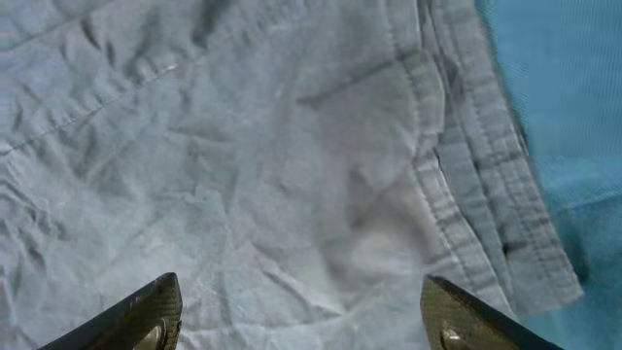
- In the eye-in-hand camera, how far vertically is the blue cloth located at (556, 35) from the gripper's approach line in millimetres? Tell me briefly.
- It's 70 mm up.
- Tell me how much farther the gripper must advance to line up with the blue cloth located at (556, 35). Report lengths in millimetres. Tell me briefly.
- Looks like 62 mm.
- In this picture, the blue cloth located at (556, 35) is left of the gripper or right? Tell me briefly.
- From what I can see, right.
